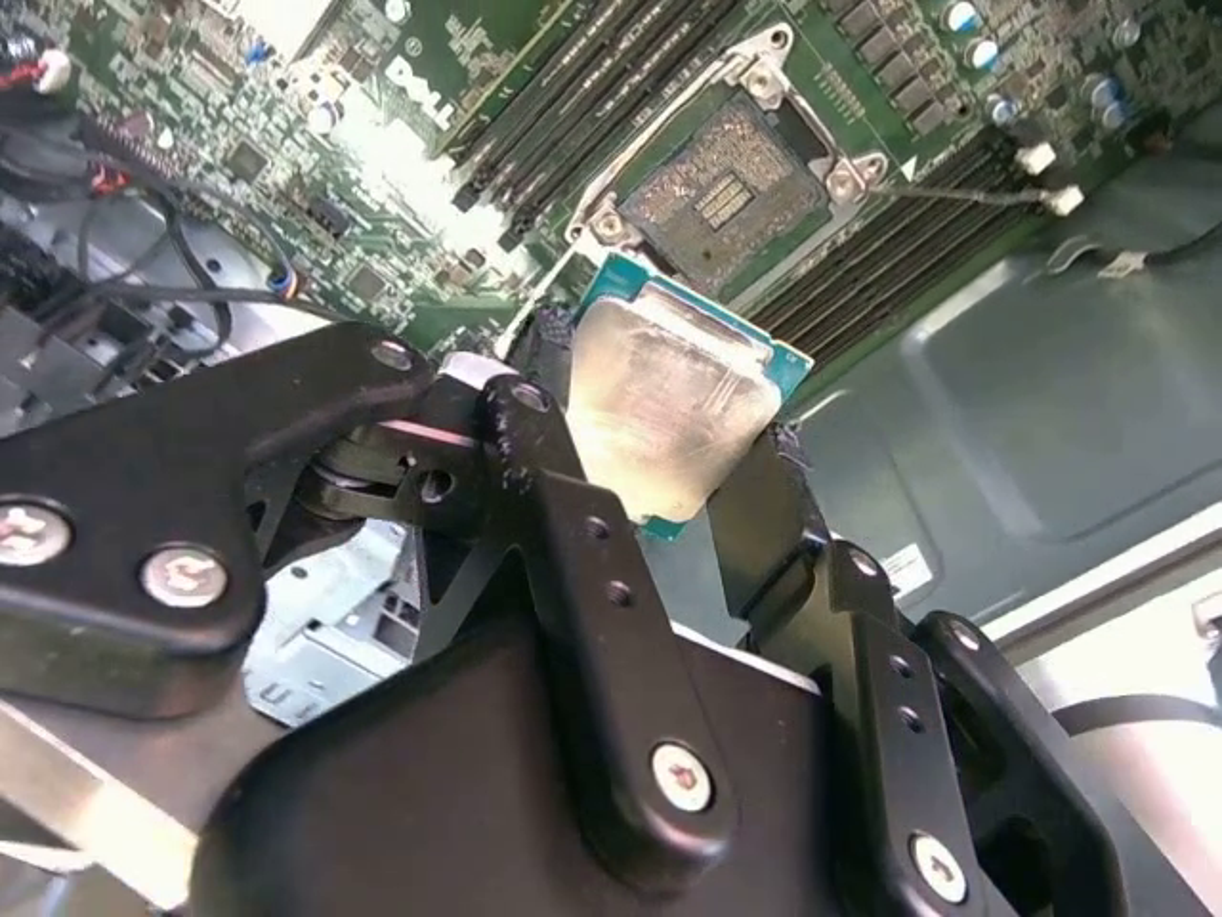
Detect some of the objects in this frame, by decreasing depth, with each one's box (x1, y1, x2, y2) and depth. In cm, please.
- green computer motherboard: [10, 0, 1222, 365]; 27.1 cm
- metal CPU socket: [621, 96, 827, 294]; 27.0 cm
- black RAM slot: [445, 0, 645, 166]; 26.3 cm
- black RAM slot: [750, 132, 1014, 327]; 26.1 cm
- black RAM slot: [456, 0, 691, 201]; 25.9 cm
- black RAM slot: [500, 0, 737, 248]; 25.8 cm
- black RAM slot: [496, 0, 691, 206]; 24.7 cm

